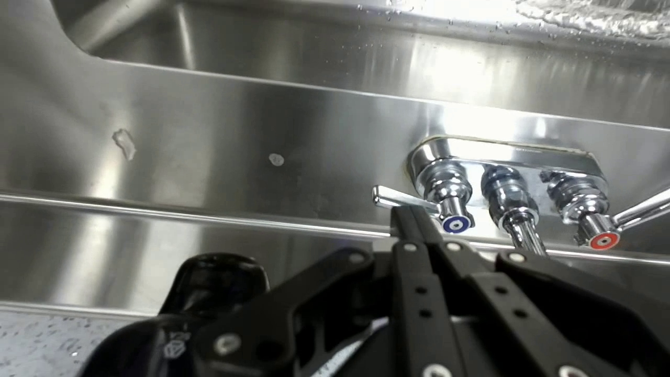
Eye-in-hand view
Between the tubular chrome spout at column 526, row 234 and pixel column 247, row 305, what's closest to the camera? Return JSON. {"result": "pixel column 247, row 305"}
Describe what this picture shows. A black robotic gripper is in front of a stainless steel sink area with a two-handled chrome tap, and a shiny black object is near the bottom edge.
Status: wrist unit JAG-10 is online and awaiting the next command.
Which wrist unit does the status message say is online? The wrist unit that is online is JAG-10.
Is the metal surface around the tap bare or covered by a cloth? Bare, with a few small marks
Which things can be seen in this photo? A stainless steel sink, a chrome faucet with two lever handles, a black gripper and a glossy black object.
